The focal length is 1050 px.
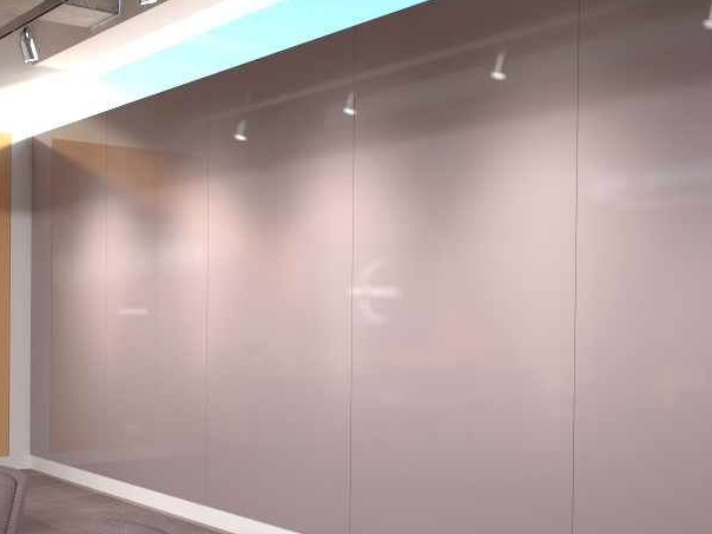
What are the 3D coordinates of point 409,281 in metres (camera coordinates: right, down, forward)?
(0.28, 0.08, 5.47)

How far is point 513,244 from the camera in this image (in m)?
4.92

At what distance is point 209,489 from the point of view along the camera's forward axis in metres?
6.94

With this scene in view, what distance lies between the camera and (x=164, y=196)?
7545mm

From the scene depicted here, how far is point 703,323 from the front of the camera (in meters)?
4.14

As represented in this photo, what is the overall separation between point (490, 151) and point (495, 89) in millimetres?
295

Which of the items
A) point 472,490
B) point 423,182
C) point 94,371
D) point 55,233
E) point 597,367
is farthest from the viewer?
point 55,233

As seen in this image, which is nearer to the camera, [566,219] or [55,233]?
[566,219]

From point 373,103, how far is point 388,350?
135 centimetres

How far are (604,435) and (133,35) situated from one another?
5.62 meters

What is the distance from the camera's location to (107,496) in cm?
797

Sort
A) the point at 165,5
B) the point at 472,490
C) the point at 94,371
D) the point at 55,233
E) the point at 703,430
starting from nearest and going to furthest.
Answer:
the point at 703,430, the point at 472,490, the point at 165,5, the point at 94,371, the point at 55,233

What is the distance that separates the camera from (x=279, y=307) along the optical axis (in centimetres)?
637

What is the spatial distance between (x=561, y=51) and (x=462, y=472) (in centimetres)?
203

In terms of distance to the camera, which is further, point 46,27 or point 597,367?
point 46,27

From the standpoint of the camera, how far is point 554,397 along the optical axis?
15.4 ft

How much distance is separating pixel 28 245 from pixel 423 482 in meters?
5.47

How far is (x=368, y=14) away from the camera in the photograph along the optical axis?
634cm

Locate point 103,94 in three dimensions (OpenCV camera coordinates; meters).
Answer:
(-2.21, -1.50, 9.13)

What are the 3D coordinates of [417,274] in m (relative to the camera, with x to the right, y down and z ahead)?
(0.32, 0.04, 5.42)

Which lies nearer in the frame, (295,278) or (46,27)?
(295,278)

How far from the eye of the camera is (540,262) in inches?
189

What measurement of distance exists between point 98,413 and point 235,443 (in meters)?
2.04
